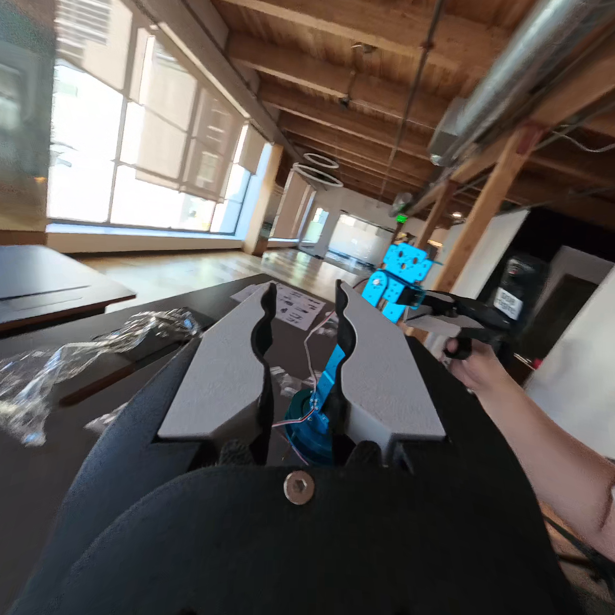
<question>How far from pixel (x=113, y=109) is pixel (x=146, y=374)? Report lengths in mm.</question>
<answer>4206mm</answer>
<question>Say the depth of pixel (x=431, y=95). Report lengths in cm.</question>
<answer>345.5cm</answer>
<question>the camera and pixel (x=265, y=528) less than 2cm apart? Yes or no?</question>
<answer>no</answer>
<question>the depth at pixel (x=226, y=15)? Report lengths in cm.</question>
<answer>350.2cm</answer>
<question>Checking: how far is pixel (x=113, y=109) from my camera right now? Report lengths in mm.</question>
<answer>3107mm</answer>
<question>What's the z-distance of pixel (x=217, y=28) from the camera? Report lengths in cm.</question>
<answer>358.2cm</answer>
